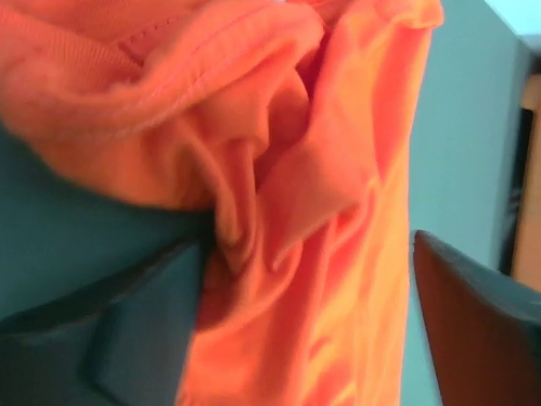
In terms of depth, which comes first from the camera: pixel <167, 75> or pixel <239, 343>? Pixel <167, 75>
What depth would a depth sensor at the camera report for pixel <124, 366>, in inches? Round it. 4in
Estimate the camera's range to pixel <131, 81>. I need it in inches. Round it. 4in
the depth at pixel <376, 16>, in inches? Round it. 6in
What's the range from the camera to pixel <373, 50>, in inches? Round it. 7in
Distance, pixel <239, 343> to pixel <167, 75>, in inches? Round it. 4in
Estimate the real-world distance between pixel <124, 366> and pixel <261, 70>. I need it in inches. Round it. 3in
